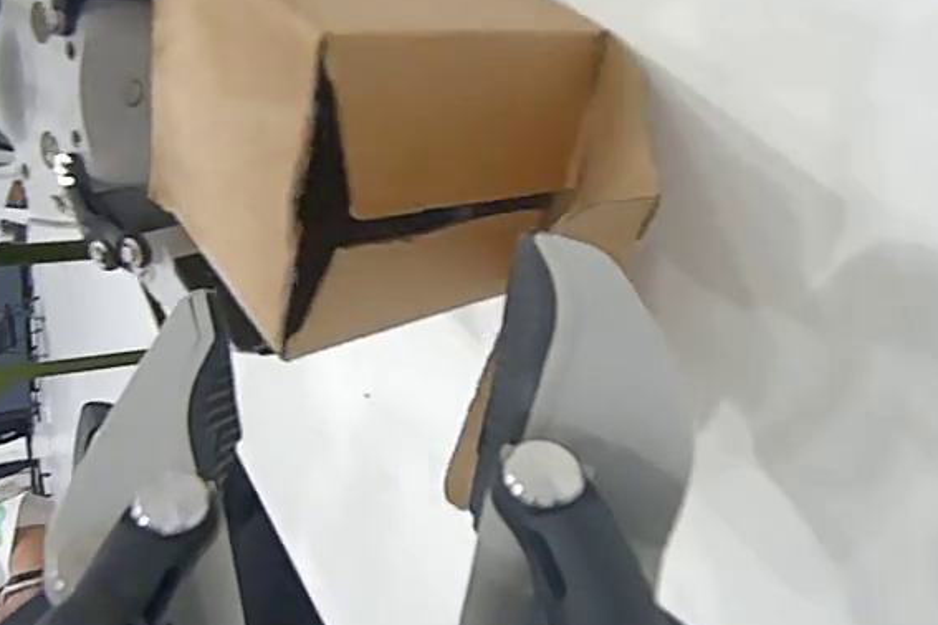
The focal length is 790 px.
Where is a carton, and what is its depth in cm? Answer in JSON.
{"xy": [376, 111], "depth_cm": 16.0}
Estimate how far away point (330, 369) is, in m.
0.378
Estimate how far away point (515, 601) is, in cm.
8.2
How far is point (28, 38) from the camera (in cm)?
24.8
